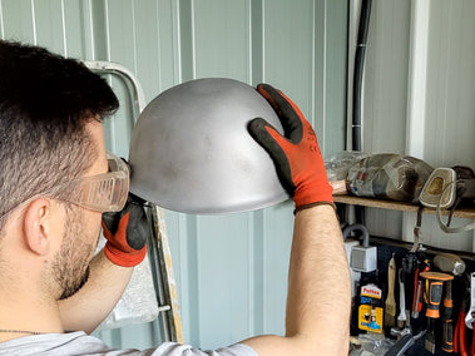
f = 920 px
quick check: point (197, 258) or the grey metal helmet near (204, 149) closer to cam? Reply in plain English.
That would be the grey metal helmet near (204, 149).
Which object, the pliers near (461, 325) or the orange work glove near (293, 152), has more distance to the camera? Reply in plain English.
My answer is the pliers.
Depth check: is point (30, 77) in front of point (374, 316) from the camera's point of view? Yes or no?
Yes.
